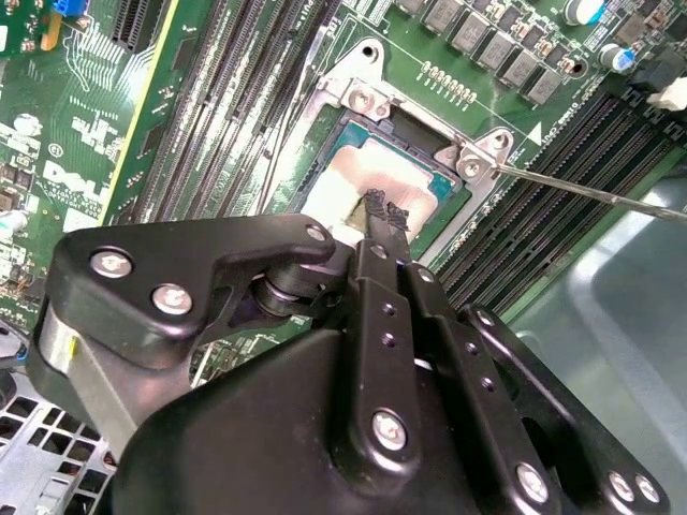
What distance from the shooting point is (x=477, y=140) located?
15.2 cm

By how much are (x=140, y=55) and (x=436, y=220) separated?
0.395 feet

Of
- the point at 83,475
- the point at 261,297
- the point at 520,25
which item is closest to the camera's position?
the point at 261,297

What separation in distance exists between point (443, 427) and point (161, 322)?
0.053 metres

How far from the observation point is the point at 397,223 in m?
0.149

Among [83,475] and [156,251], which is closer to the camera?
[156,251]

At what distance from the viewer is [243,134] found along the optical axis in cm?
15.1

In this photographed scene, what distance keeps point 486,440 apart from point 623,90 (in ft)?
0.395

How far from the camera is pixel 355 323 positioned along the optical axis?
0.278 feet

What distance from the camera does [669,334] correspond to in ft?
0.448

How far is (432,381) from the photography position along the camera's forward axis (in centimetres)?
8.9

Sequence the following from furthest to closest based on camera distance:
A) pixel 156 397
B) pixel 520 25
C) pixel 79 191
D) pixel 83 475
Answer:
pixel 83 475, pixel 79 191, pixel 520 25, pixel 156 397

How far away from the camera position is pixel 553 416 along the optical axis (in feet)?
0.313

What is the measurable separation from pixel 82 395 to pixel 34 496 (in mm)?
205

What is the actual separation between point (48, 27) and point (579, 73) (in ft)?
0.548

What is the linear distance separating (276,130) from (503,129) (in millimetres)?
80

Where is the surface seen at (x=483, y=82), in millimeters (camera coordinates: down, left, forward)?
(-58, -48, 142)

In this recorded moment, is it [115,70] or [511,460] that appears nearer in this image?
[511,460]

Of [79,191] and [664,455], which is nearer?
[664,455]

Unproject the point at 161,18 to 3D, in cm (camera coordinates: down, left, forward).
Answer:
(-7.5, 5.7, 13.3)

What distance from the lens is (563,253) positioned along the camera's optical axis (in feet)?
0.578

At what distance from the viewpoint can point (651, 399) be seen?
0.432ft

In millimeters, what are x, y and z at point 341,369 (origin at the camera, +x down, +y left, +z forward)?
(21, 0, 77)
